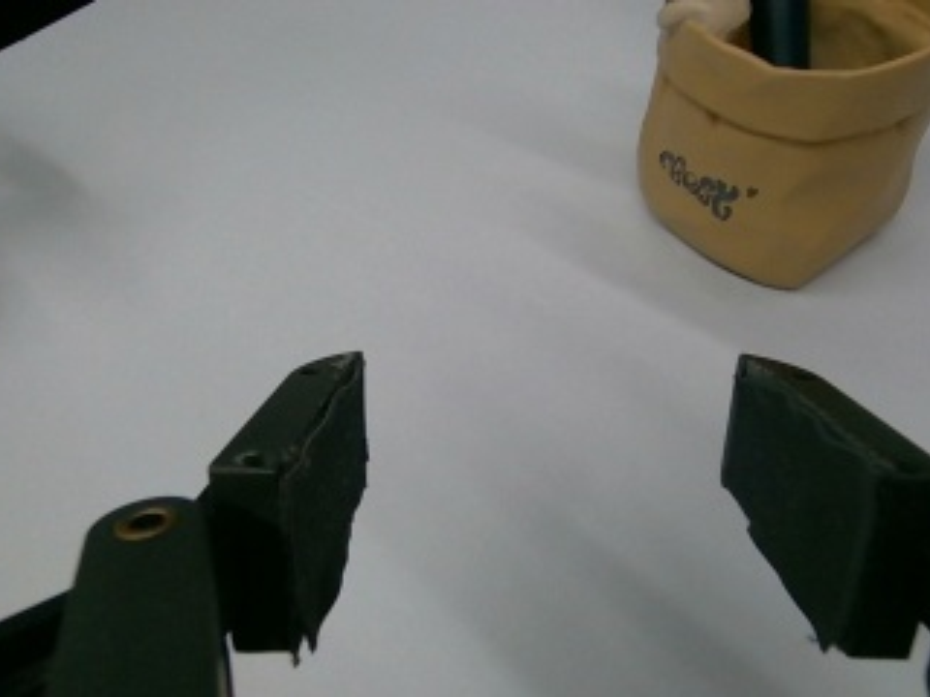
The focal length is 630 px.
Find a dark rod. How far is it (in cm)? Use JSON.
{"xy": [783, 30], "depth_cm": 18.5}
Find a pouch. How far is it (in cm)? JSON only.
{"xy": [800, 161], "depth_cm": 16.7}
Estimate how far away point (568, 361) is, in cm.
20.4
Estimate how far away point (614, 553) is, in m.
0.164
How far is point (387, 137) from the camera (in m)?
0.302
